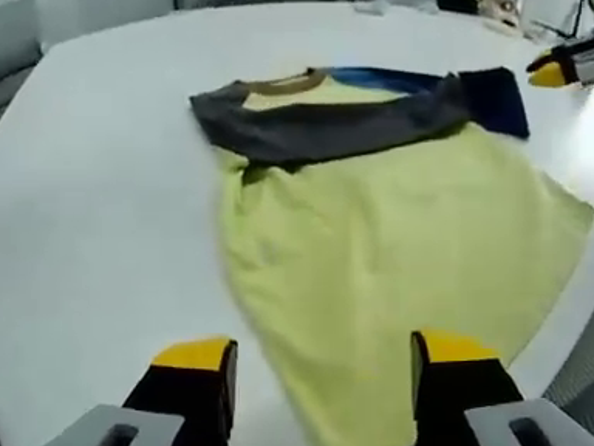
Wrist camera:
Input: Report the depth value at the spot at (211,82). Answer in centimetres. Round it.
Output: ~44 centimeters
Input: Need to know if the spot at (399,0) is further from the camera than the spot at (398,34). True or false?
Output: True
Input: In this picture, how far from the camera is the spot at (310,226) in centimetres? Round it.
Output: ~25 centimeters
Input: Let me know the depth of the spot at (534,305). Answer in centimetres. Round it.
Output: ~20 centimeters
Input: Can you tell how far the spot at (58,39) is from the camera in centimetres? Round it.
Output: ~125 centimeters
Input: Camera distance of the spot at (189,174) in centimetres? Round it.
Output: ~29 centimeters
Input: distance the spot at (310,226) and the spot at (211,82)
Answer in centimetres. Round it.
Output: ~31 centimeters
